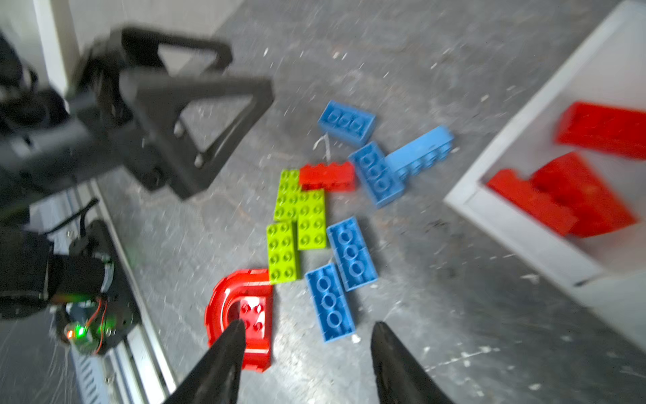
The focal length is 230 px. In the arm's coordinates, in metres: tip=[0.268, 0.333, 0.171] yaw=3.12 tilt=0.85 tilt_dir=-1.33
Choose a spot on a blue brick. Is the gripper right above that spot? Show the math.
Blue brick: at (335, 322)
Spot straight below the gripper: (348, 306)
Offset right in the picture ≈ -0.014 m
Offset up in the picture ≈ -0.013 m
Picture right, in the arm's axes = (cos(yaw), sin(yaw)) = (cos(3.12), sin(3.12)) = (-1.000, 0.022)
Picture up, in the arm's axes = (-sin(yaw), cos(yaw)) = (-0.022, -1.000)
Move = offset right × picture right + offset up × picture up = -0.014 × (-1.000, 0.022) + (-0.013) × (-0.022, -1.000) = (0.014, 0.013) m
Target = tip + move = (0.268, 0.333) + (0.014, 0.013) = (0.282, 0.346) m
Distance to move = √(0.014² + 0.013²) = 0.019 m
Lined up (within 0.02 m)? 0.019 < 0.02, so yes
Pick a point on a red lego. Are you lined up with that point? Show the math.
Red lego: at (566, 178)
Spot straight below the gripper: (348, 306)
Offset right in the picture ≈ 0.188 m
Offset up in the picture ≈ 0.094 m
Picture right, in the arm's axes = (cos(yaw), sin(yaw)) = (cos(3.12), sin(3.12)) = (-1.000, 0.022)
Picture up, in the arm's axes = (-sin(yaw), cos(yaw)) = (-0.022, -1.000)
Move = offset right × picture right + offset up × picture up = 0.188 × (-1.000, 0.022) + 0.094 × (-0.022, -1.000) = (-0.190, -0.090) m
Target = tip + move = (0.268, 0.333) + (-0.190, -0.090) = (0.078, 0.243) m
Distance to move = √((-0.190)² + (-0.090)²) = 0.210 m
Lined up (within 0.02 m)? 0.210 ≥ 0.02, so no
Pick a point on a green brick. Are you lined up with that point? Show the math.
Green brick: at (281, 247)
Spot straight below the gripper: (348, 306)
Offset right in the picture ≈ -0.073 m
Offset up in the picture ≈ 0.057 m
Picture right, in the arm's axes = (cos(yaw), sin(yaw)) = (cos(3.12), sin(3.12)) = (-1.000, 0.022)
Picture up, in the arm's axes = (-sin(yaw), cos(yaw)) = (-0.022, -1.000)
Move = offset right × picture right + offset up × picture up = -0.073 × (-1.000, 0.022) + 0.057 × (-0.022, -1.000) = (0.072, -0.059) m
Target = tip + move = (0.268, 0.333) + (0.072, -0.059) = (0.340, 0.274) m
Distance to move = √(0.072² + (-0.059)²) = 0.093 m
Lined up (within 0.02 m)? 0.093 ≥ 0.02, so no
